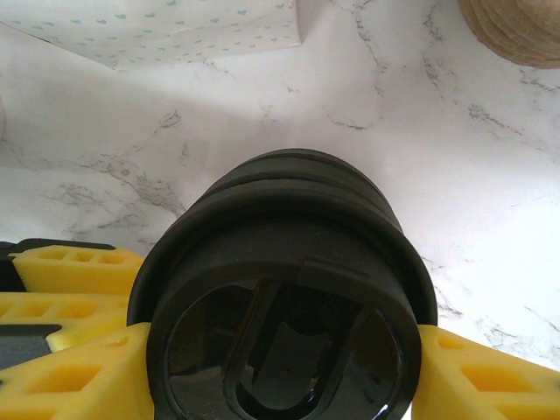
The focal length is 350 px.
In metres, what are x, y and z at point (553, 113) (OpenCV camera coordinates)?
(0.140, -0.051, 0.175)

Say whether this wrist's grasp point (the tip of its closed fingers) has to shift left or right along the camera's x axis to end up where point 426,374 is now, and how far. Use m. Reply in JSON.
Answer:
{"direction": "right", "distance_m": 0.033}

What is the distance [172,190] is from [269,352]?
0.485ft

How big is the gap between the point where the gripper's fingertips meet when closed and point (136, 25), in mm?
126

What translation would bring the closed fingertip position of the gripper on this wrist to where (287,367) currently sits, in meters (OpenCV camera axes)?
(0.001, 0.004, -0.005)

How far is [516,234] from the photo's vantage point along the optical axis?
0.613ft

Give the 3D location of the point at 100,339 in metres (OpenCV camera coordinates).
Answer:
(-0.043, 0.030, 0.081)

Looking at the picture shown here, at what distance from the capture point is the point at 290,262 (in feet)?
0.23

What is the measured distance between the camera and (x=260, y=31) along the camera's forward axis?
15.5cm

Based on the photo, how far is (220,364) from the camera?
87mm

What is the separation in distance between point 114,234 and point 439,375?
20.6 centimetres

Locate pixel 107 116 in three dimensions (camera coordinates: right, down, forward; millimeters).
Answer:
(-106, -59, 209)

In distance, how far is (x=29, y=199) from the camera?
226 millimetres

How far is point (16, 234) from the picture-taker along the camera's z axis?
23.2cm

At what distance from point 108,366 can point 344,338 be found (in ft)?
0.17

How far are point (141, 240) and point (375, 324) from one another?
0.18 metres

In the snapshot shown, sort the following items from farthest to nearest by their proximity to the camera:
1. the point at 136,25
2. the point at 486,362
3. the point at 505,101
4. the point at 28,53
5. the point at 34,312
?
the point at 28,53
the point at 505,101
the point at 136,25
the point at 34,312
the point at 486,362

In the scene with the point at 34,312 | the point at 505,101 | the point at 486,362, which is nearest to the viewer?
the point at 486,362

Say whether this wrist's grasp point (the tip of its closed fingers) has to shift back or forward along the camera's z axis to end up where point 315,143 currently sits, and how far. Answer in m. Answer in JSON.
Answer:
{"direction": "forward", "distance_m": 0.101}

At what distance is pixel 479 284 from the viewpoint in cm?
19.4

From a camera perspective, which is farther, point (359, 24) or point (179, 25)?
point (359, 24)

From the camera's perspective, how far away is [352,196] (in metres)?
0.09

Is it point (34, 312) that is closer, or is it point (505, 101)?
point (34, 312)

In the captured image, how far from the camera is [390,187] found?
0.19 metres

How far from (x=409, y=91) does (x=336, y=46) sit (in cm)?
4.6

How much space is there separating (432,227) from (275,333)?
0.460 feet
